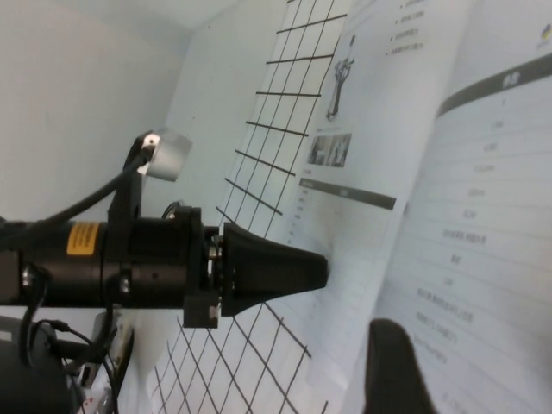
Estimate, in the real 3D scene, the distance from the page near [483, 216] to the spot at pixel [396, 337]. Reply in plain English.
distance from the page near [483, 216] to the spot at pixel [396, 337] is roughly 17.2 cm
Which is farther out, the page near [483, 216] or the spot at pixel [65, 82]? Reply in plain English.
Of the page near [483, 216] and the spot at pixel [65, 82], the one farther from the camera is the spot at pixel [65, 82].
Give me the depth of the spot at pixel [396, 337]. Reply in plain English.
The camera's distance to the spot at pixel [396, 337] comes out to 10.5 cm.
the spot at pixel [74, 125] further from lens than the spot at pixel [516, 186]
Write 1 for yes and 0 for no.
1
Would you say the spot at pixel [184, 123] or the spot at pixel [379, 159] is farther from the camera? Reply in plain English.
Of the spot at pixel [184, 123] and the spot at pixel [379, 159], the camera is farther from the spot at pixel [184, 123].
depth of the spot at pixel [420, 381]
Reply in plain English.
Relative to the camera, the spot at pixel [420, 381] sits at a depth of 8.7 cm.
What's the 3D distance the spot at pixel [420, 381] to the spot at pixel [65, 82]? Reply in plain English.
distance from the spot at pixel [420, 381] to the spot at pixel [65, 82] is roughly 114.2 cm
